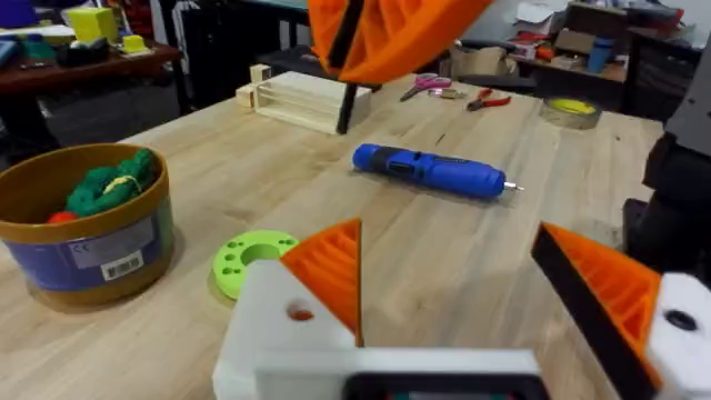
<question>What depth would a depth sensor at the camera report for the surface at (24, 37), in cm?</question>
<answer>135.5</answer>
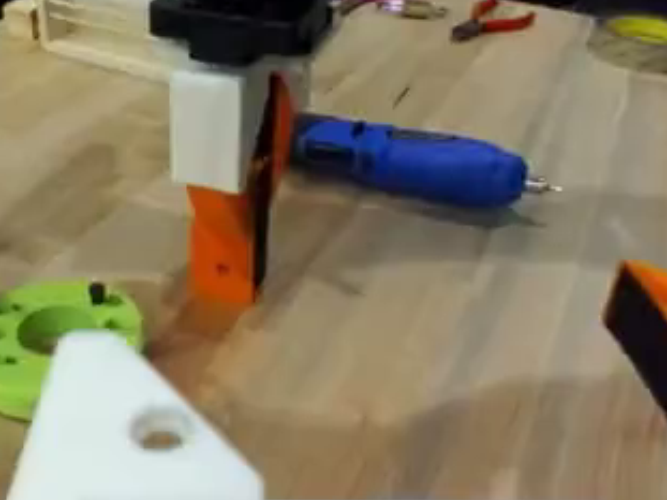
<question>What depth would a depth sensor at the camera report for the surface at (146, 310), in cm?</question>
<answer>42.6</answer>
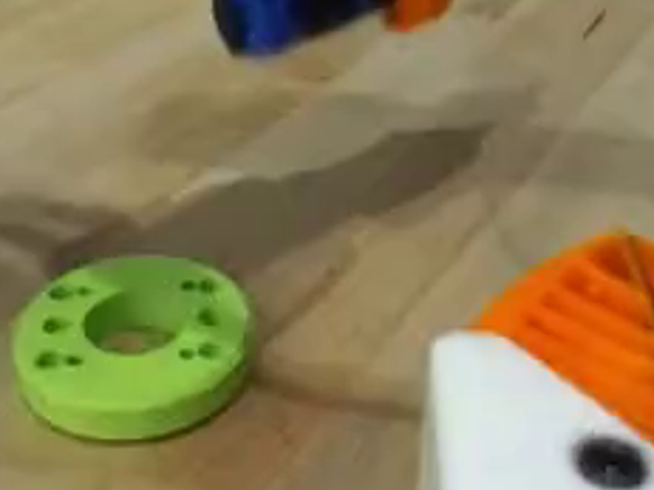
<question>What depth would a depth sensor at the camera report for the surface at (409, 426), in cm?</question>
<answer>38.3</answer>
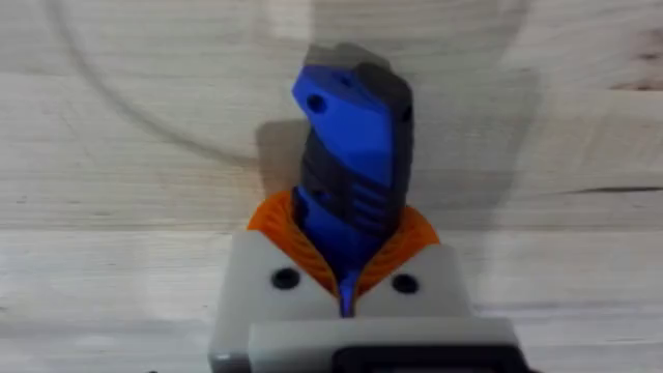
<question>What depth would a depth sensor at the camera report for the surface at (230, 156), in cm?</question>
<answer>17.9</answer>
